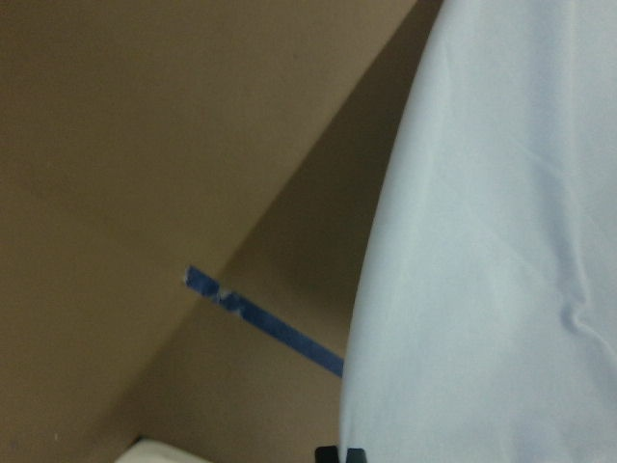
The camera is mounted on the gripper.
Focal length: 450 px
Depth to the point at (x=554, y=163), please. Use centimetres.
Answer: Around 27 centimetres.
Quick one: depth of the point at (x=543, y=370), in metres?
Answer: 0.28 metres.
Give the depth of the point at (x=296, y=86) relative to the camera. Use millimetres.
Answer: Depth: 224 millimetres.
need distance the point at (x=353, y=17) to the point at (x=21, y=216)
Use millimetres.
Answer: About 186 millimetres, straight-line.
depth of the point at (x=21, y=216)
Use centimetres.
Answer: The camera is 20 centimetres from the point at (x=21, y=216).
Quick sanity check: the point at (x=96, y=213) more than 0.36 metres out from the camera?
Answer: no
